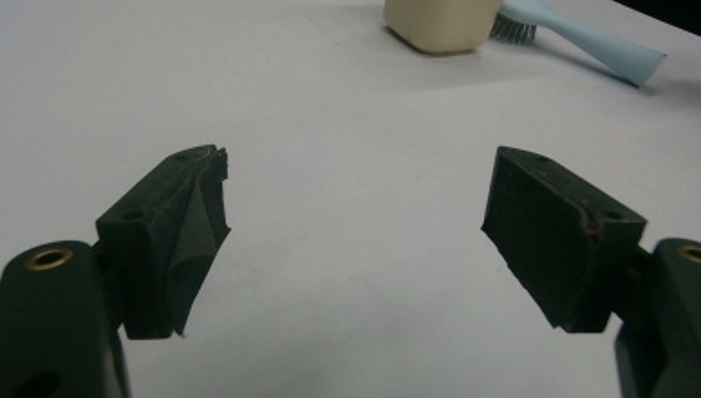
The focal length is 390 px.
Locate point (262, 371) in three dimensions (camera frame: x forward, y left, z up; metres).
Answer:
(0.124, 0.028, -0.055)

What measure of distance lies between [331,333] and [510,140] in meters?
0.185

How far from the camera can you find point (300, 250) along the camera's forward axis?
6.38 inches

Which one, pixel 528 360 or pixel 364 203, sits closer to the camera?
pixel 528 360

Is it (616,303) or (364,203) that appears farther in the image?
(364,203)

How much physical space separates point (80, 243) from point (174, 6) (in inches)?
13.00

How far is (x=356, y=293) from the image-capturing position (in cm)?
15.2

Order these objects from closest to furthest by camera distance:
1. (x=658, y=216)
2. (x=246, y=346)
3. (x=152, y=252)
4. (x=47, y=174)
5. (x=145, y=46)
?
1. (x=152, y=252)
2. (x=246, y=346)
3. (x=47, y=174)
4. (x=658, y=216)
5. (x=145, y=46)

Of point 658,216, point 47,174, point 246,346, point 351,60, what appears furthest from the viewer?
point 351,60

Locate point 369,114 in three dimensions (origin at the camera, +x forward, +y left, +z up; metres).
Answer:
(0.253, -0.012, 0.054)

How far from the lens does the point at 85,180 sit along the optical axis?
169 mm

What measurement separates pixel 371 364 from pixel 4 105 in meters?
0.223

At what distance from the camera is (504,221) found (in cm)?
10.3

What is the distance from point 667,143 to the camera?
0.969ft

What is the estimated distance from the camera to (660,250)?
0.235 ft

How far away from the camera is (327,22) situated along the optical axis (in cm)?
36.2

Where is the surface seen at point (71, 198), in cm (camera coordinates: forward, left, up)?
(15.9, 11.8, 0.0)

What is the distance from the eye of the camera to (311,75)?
27.8cm

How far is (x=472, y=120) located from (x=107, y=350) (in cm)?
25.9

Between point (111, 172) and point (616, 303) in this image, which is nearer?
point (616, 303)

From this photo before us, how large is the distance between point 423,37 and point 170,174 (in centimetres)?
29.1

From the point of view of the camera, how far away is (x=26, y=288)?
58mm

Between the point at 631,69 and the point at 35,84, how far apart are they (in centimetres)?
45.8
